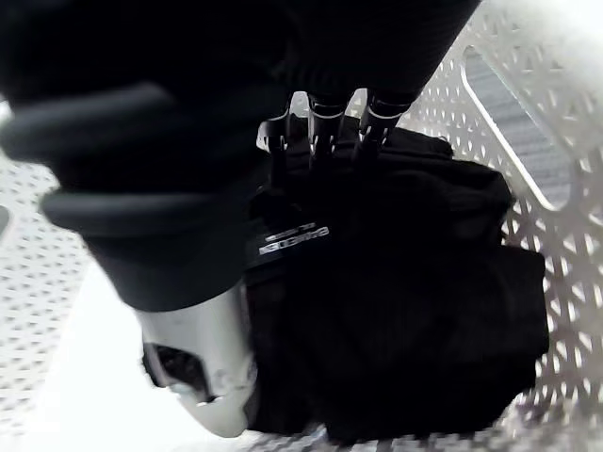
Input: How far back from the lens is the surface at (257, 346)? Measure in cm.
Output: 10.3 centimeters
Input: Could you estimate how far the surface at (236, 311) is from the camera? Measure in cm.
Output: 6.2 centimeters
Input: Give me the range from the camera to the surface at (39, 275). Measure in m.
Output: 0.234 meters
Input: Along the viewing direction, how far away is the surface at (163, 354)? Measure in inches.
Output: 2.4 inches
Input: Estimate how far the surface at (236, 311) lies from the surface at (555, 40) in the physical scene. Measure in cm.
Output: 16.3 centimeters
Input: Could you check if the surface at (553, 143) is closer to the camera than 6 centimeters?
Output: Nope
